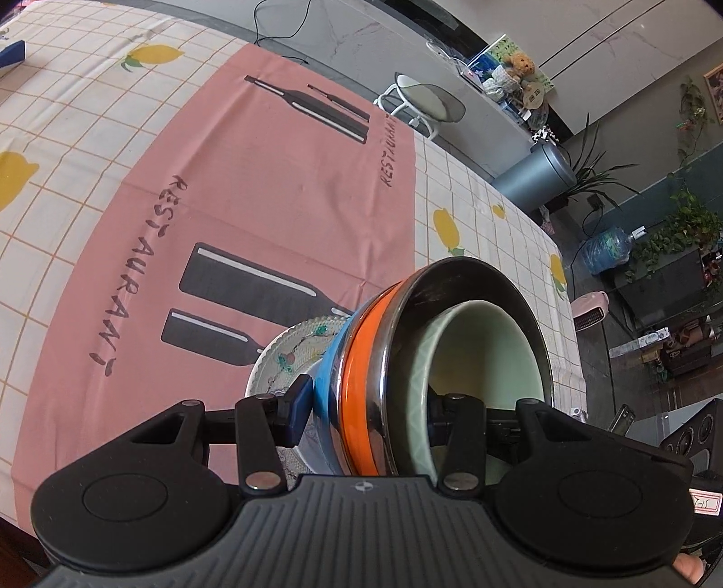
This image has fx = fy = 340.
shallower of the grey bin at pixel column 537, row 174 and the stool at pixel column 424, row 102: the stool
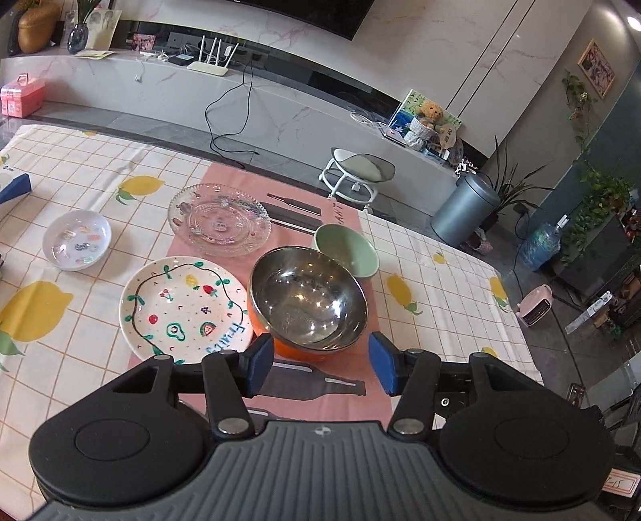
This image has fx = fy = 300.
shallower of the tabletop at pixel column 441, row 273 and the fruit plate at pixel column 185, row 309: the fruit plate
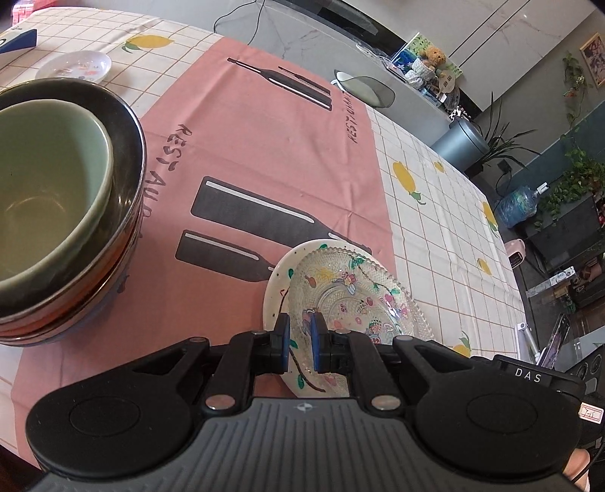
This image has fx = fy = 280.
shallower of the grey bin at pixel column 459, row 142 and the stool at pixel column 365, row 87: the stool
